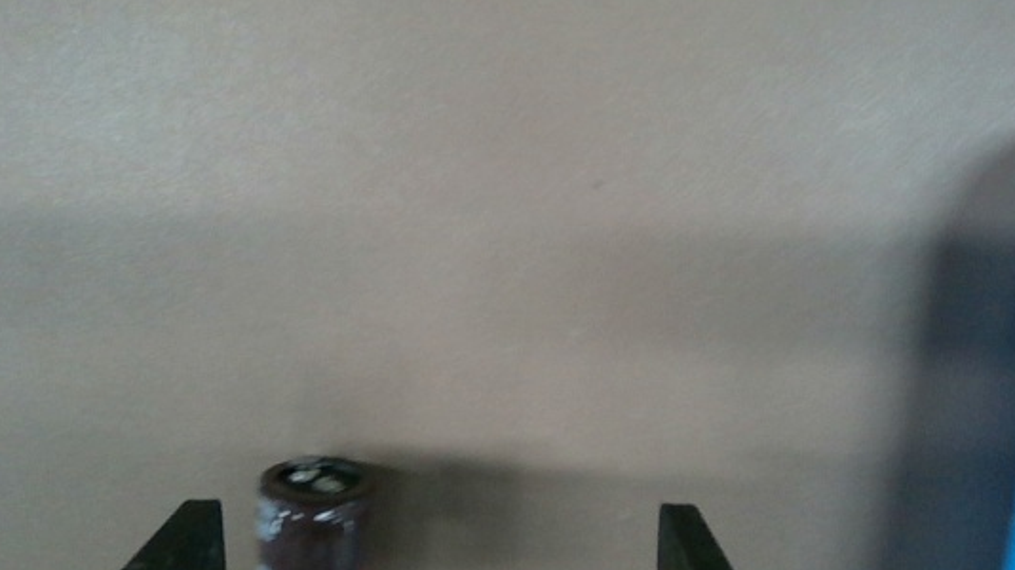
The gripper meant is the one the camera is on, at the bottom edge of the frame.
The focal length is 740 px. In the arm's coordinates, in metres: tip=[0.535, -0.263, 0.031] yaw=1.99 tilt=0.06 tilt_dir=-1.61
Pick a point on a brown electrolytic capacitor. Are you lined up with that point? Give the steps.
Brown electrolytic capacitor: at (314, 504)
Spot straight below the gripper: (456, 481)
Error right in the picture ~ -0.032 m
Error up in the picture ~ 0.003 m
Picture right, in the arm's axes = (cos(yaw), sin(yaw)) = (cos(1.99), sin(1.99)) = (-0.407, 0.913)
Picture up, in the arm's axes = (-sin(yaw), cos(yaw)) = (-0.913, -0.407)
Move = error right * picture right + error up * picture up = -0.032 * (-0.407, 0.913) + 0.003 * (-0.913, -0.407) = (0.010, -0.030) m
Goal = tip + move = (0.535, -0.263) + (0.010, -0.030) = (0.545, -0.293) m
Length of the move = sqrt(0.010**2 + (-0.030)**2) = 0.032 m
Lined up (within 0.02 m)? 0.032 >= 0.02, so no
